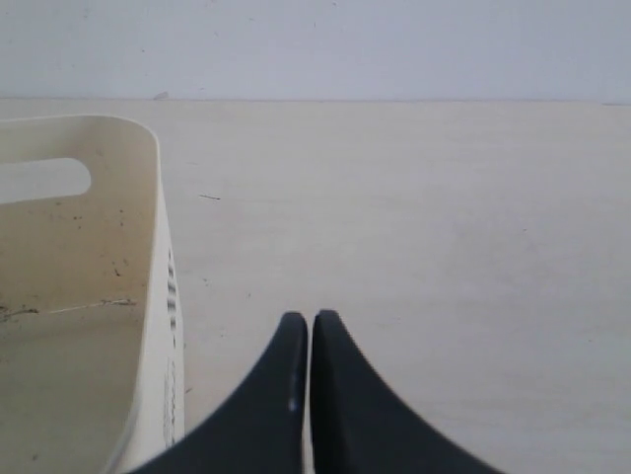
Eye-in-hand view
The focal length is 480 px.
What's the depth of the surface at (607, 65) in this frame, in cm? 61.6 cm, roughly.
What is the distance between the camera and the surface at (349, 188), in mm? Estimated at 483 mm.
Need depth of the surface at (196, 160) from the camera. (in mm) It's 531 mm away.
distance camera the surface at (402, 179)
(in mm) 496 mm, roughly.
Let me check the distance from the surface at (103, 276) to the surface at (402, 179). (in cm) About 29.5 cm apart.
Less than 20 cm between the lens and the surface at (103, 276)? nope
